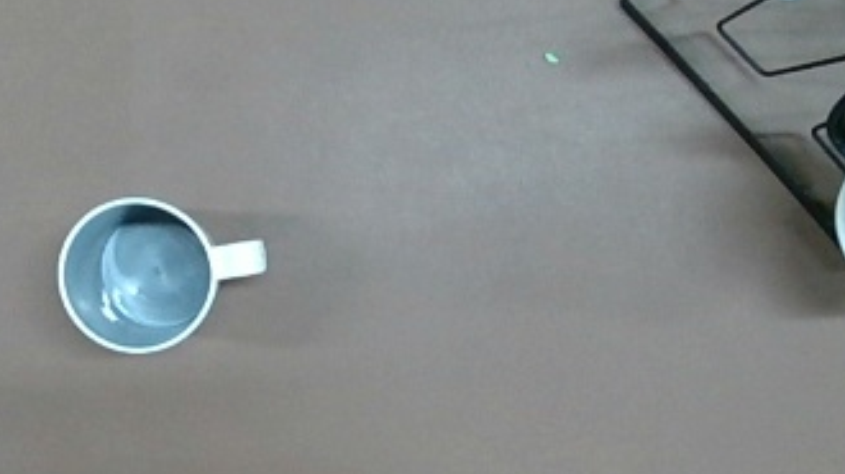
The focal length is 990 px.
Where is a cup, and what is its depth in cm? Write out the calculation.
Location: (142, 272)
Opposite edges: (66, 246), (210, 306)
Size in the image = sqrt((210 - 66)**2 + (306 - 246)**2) = 156 px
Physical size ~ 9.4 cm
Distance from the camera = focal length * physical size / size in the image = 990 * 9.4 / 156 = 59.7 cm
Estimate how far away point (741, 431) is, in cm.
63.0
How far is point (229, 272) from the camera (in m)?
0.58
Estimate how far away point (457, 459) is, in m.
0.64
